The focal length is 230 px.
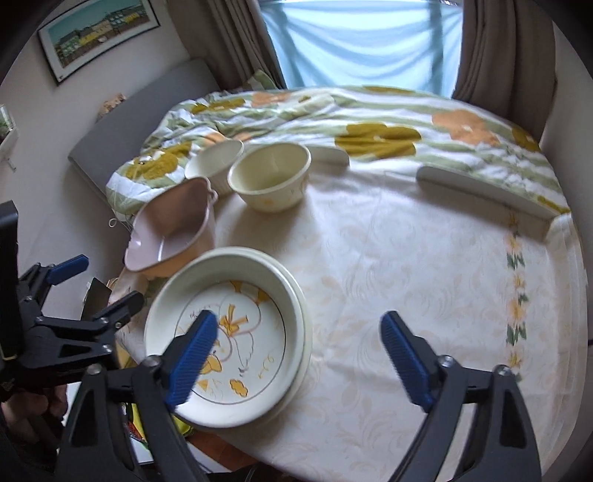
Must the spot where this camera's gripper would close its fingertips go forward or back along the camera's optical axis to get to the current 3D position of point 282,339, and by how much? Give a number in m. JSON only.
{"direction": "forward", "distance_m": 0.067}

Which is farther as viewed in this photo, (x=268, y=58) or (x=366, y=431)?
(x=268, y=58)

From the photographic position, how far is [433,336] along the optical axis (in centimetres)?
18.2

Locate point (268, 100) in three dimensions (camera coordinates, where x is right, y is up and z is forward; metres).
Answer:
(-0.149, 0.794, 0.986)

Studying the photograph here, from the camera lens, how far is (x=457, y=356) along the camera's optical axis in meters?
0.164

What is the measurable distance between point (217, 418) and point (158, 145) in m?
1.107

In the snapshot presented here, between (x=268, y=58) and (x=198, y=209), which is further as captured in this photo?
(x=268, y=58)

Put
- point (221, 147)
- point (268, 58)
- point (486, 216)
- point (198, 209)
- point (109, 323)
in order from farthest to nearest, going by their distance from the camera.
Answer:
1. point (268, 58)
2. point (221, 147)
3. point (198, 209)
4. point (486, 216)
5. point (109, 323)

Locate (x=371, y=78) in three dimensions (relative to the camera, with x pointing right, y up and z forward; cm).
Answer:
(44.6, 105.5, 101.8)

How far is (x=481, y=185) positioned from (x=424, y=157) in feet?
1.278

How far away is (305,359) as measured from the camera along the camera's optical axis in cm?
16.8

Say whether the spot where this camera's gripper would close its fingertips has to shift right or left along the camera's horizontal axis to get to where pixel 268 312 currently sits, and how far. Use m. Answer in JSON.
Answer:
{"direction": "left", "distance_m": 0.029}

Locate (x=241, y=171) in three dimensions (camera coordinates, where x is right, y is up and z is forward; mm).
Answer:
(-80, 118, 307)

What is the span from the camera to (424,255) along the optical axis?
9.02 inches

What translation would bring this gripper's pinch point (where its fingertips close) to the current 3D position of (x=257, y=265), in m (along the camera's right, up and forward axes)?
(-0.040, 0.025, 0.088)

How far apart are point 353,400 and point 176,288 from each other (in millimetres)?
217

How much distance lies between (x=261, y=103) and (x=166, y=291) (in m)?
1.095

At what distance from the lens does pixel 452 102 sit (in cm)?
66.8

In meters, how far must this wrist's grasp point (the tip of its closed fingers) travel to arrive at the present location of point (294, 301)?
0.057

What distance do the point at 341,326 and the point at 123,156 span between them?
1.198m

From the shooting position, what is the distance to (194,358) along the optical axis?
0.082 meters

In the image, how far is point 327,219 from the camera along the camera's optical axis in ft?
0.934

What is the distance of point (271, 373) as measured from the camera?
0.181 meters

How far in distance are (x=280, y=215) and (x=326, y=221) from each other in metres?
0.064

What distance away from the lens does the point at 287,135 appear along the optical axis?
0.765 m

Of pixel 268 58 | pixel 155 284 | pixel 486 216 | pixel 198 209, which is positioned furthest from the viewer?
pixel 268 58

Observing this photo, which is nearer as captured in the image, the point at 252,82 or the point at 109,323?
the point at 109,323
